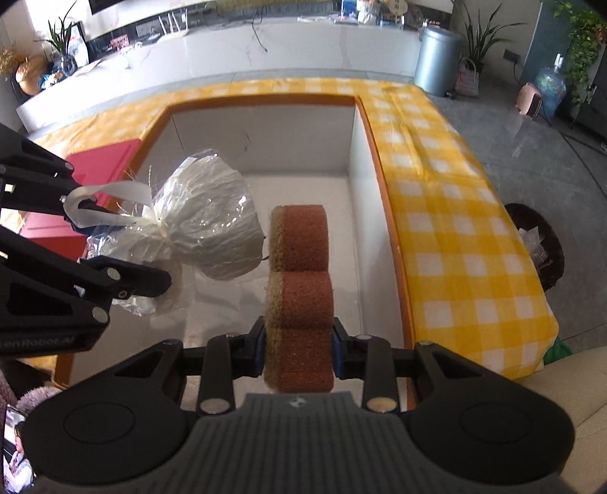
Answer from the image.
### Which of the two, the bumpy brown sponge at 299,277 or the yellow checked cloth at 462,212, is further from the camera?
The yellow checked cloth, I'd say.

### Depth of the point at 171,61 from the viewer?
131.8 centimetres or so.

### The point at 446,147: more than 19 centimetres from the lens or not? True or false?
True

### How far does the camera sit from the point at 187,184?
Approximately 15.0 centimetres.

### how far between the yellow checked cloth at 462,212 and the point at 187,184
I'd say 32.2 centimetres.

